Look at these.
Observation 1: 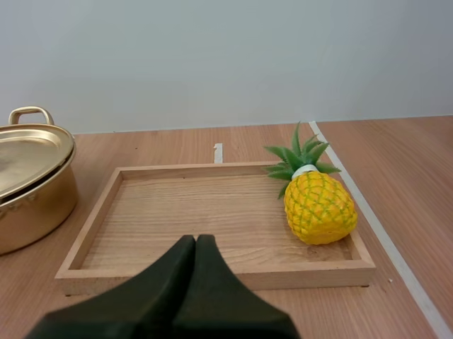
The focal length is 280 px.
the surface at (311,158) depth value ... 11.1 inches
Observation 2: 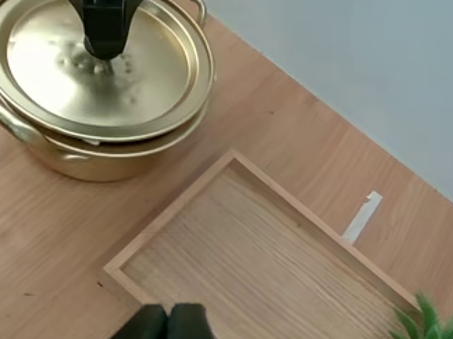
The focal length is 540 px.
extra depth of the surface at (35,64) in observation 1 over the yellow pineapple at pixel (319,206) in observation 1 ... 7.5 inches
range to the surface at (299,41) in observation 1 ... 16.0 inches
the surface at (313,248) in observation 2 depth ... 17.9 inches
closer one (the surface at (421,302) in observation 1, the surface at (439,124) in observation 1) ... The surface at (421,302) in observation 1
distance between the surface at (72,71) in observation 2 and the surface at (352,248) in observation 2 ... 10.3 inches
